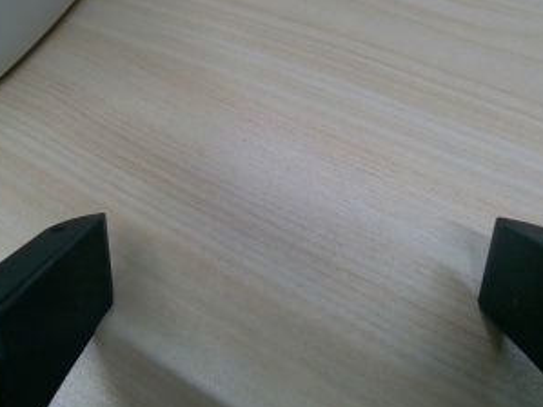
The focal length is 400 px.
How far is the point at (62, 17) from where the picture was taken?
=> 0.142 m.
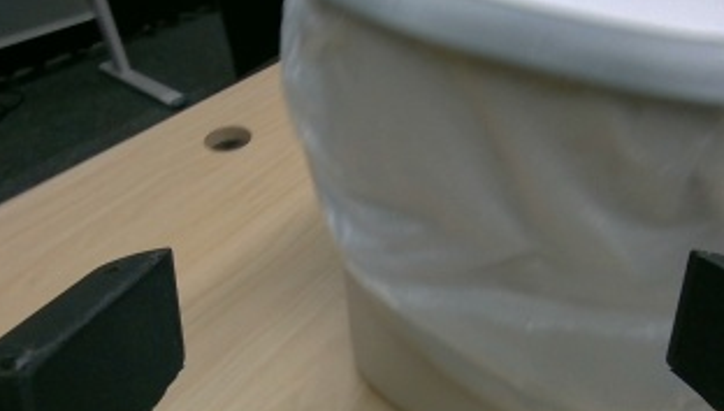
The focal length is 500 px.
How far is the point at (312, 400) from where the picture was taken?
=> 0.314 m.
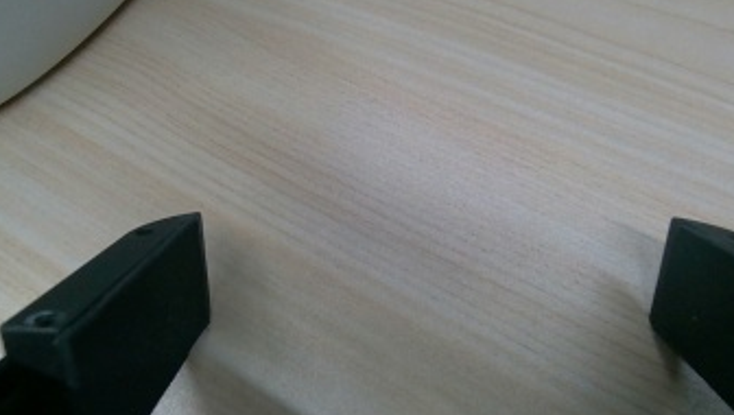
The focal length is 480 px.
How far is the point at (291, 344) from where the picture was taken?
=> 0.099 m.
